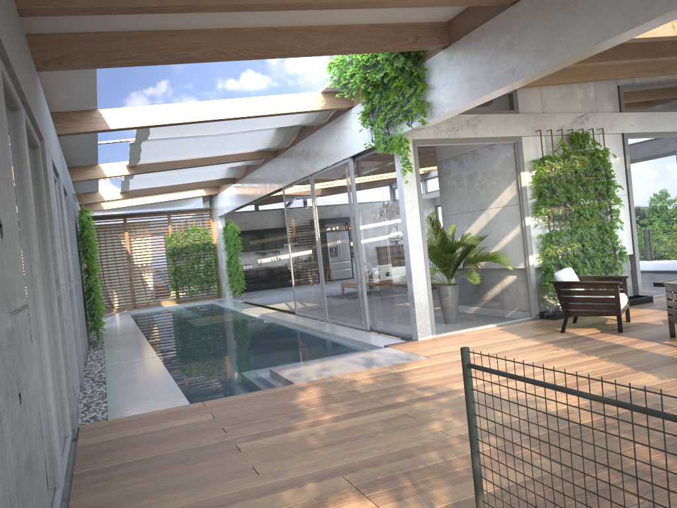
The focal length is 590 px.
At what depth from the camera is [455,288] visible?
8017mm

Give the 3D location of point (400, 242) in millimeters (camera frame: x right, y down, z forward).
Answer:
(855, -160, 8109)

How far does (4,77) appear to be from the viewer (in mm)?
3032

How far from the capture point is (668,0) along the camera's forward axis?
4.00 m

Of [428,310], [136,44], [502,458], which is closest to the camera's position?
[502,458]

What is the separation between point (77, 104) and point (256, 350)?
4.15 m

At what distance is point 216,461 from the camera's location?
3.92 m

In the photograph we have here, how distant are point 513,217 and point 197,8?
5.58 m

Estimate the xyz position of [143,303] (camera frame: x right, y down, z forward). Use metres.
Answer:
(-6.57, 1.68, 19.79)

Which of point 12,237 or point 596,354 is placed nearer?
point 12,237

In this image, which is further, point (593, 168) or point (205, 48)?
point (593, 168)

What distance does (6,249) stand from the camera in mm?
2216

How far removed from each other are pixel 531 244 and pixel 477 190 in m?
1.17

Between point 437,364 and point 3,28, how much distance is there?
481 centimetres

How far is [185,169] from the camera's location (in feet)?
43.0

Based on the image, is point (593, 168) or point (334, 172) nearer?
point (593, 168)

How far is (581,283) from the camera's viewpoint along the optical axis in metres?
7.04

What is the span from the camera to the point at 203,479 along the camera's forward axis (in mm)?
3616

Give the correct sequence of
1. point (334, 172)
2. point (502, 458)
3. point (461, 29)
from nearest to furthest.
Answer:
1. point (502, 458)
2. point (461, 29)
3. point (334, 172)

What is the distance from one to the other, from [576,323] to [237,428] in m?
5.12

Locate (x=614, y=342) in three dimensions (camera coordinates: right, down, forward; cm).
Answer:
(300, 96, 638)

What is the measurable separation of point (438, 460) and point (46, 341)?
2.53m

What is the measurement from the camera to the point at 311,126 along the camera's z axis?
34.8 ft
